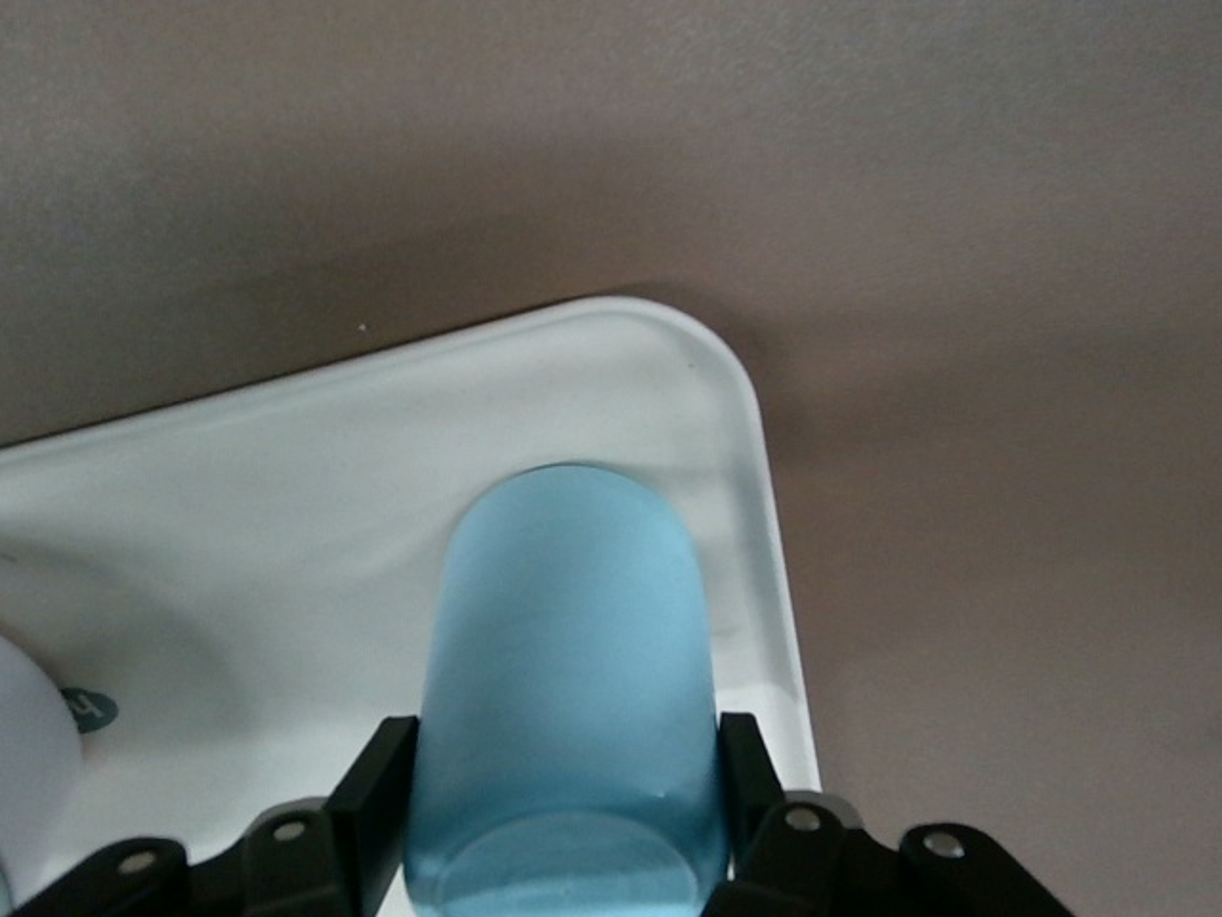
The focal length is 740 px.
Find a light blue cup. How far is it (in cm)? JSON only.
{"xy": [566, 793], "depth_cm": 11.7}
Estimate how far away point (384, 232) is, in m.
0.16
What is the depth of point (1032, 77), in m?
0.16
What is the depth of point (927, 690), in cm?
22.8
